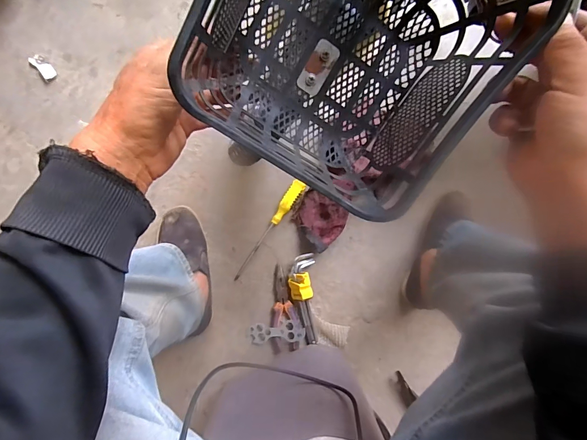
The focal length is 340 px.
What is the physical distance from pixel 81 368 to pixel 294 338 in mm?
527

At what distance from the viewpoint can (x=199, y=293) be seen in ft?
2.026

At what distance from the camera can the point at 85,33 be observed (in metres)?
0.718

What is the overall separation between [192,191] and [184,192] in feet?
0.057

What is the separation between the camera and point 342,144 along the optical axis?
0.343m

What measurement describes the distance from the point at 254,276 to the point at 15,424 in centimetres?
54.5

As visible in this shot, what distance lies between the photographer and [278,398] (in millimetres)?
541

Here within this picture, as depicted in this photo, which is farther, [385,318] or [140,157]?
[385,318]

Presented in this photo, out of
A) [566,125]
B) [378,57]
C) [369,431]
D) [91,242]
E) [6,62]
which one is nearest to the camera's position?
[566,125]

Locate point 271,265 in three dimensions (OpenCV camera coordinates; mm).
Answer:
(-46, 96, 723)

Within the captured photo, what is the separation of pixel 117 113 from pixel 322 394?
46.0 centimetres

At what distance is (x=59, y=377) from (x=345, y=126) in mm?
301

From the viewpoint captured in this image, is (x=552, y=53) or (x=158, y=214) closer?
(x=552, y=53)

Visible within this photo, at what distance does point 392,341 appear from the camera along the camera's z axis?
0.754 m

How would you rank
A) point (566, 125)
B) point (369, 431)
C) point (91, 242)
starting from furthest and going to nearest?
point (369, 431) > point (91, 242) > point (566, 125)

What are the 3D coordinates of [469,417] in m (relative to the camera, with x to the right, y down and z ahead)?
(0.154, 0.172, 0.289)

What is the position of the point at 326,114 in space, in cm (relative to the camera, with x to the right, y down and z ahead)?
(3.3, -10.5, 33.3)

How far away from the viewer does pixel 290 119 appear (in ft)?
1.070

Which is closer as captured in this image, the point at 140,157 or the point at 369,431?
the point at 140,157

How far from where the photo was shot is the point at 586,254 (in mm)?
193

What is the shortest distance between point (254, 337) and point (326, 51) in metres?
0.586

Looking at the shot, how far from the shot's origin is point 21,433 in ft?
0.611

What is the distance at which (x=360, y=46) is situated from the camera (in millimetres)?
314
